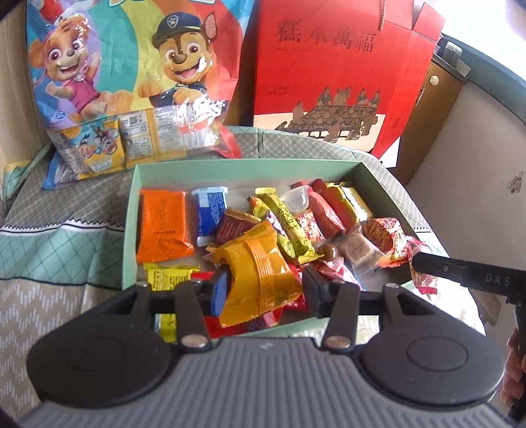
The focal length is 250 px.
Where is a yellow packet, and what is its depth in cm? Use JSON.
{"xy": [263, 282], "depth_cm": 13.9}
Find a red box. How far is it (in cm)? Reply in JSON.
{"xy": [346, 46], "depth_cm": 37.8}
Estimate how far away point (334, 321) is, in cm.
7.1
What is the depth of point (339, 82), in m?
0.44
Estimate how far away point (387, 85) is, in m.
0.47
